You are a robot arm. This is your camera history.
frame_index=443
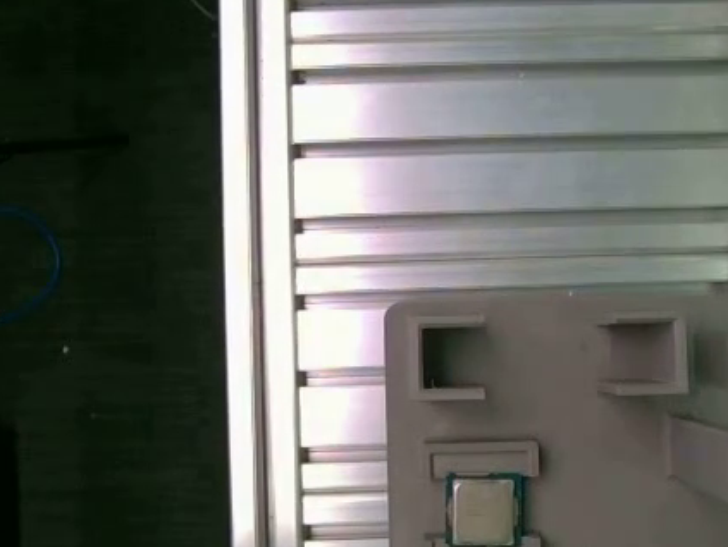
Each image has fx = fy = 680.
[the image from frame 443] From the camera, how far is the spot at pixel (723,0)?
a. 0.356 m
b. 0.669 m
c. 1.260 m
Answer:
a
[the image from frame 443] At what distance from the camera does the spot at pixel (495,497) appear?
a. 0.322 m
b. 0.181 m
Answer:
a
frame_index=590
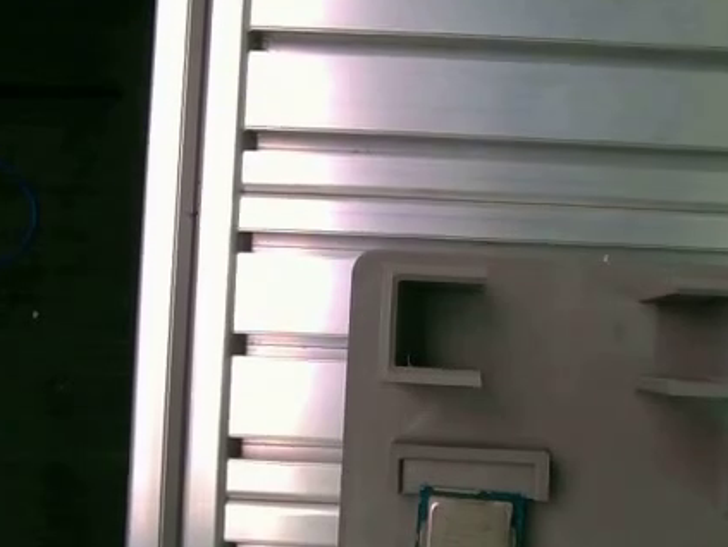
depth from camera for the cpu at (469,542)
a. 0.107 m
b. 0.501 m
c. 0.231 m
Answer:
c
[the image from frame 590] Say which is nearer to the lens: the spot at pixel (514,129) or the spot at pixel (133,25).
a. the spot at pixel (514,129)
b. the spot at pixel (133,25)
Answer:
a
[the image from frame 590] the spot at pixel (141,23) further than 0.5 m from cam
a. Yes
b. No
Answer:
a
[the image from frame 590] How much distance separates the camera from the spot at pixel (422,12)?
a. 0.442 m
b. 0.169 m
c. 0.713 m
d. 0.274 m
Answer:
d
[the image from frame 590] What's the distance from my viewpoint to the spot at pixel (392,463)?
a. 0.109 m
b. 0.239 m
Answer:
b
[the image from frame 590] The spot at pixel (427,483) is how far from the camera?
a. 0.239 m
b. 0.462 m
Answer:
a
